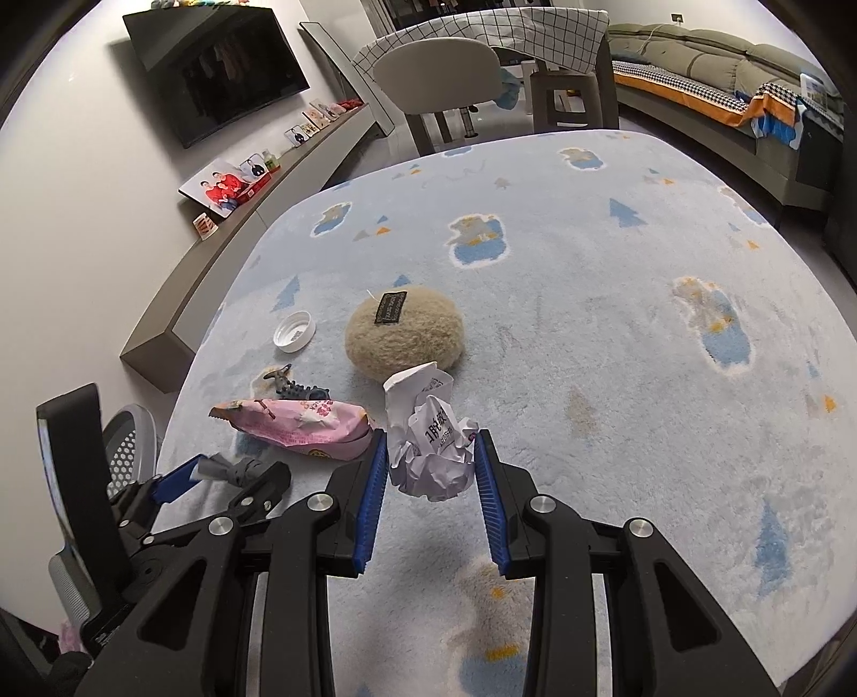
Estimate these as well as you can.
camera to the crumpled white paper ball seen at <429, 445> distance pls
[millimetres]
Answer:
114 millimetres
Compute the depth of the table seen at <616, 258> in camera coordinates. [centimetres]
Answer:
22.0 centimetres
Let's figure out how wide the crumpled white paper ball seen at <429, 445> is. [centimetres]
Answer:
3.4 centimetres
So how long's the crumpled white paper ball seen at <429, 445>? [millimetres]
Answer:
54 millimetres
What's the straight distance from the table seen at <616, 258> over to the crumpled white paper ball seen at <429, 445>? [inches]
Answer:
8.4 inches
